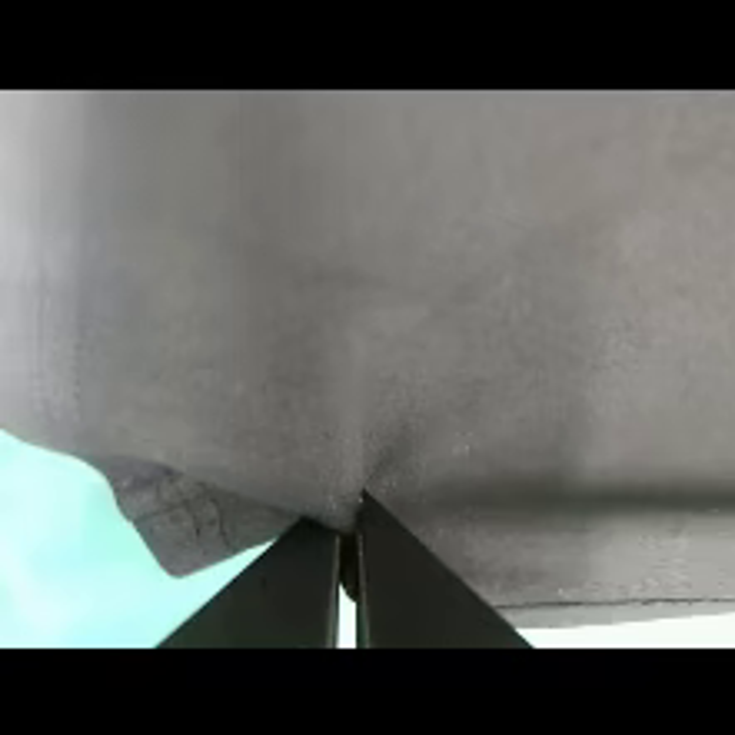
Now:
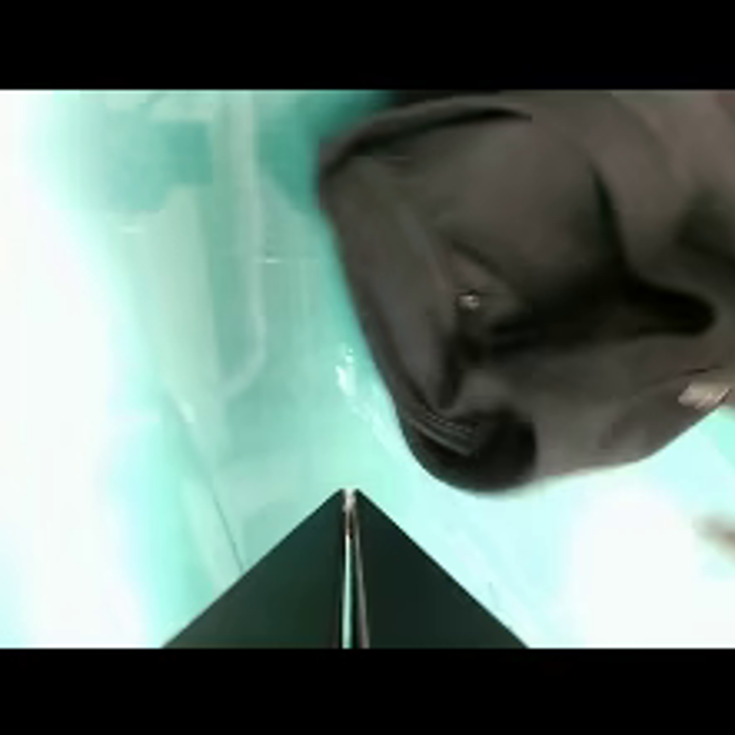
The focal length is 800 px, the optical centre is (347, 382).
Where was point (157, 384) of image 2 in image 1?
out of view
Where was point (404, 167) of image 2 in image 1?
out of view
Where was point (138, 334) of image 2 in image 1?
out of view
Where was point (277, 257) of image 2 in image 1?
out of view
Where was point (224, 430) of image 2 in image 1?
out of view
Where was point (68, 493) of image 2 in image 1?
out of view
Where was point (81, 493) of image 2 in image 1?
out of view
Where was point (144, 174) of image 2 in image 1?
out of view
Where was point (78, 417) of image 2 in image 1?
out of view
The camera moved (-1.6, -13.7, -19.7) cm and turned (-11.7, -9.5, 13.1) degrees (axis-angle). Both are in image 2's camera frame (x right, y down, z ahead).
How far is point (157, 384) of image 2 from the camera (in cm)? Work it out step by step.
Match in image 1: out of view, so can't triangulate
Estimated depth ≈ 31.8 cm
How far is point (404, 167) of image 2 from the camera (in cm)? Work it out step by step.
Match in image 1: out of view, so can't triangulate
Estimated depth ≈ 31.0 cm
